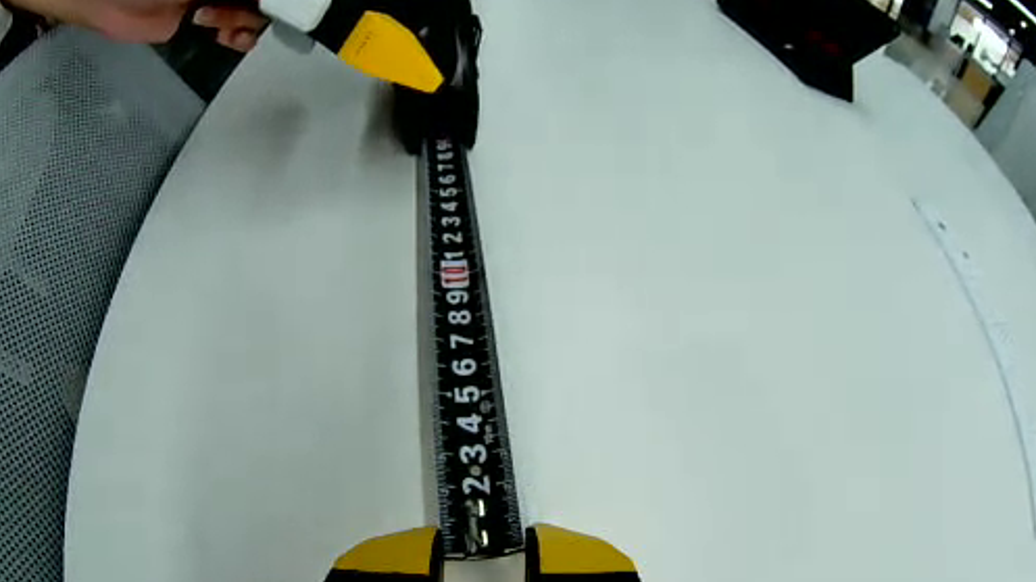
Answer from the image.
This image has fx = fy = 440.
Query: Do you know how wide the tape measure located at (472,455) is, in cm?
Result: 2.2 cm
